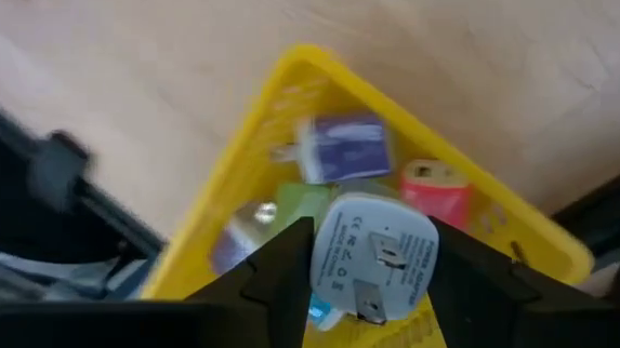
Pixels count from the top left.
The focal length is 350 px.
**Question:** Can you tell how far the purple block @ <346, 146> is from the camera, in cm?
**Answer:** Looks like 11.2 centimetres.

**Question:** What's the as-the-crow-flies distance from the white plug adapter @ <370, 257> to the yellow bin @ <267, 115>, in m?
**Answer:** About 0.055 metres, straight-line.

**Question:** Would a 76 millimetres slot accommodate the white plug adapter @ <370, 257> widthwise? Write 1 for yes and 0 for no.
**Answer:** 1

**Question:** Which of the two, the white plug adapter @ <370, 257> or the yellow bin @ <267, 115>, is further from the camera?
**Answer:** The yellow bin, it's more distant.

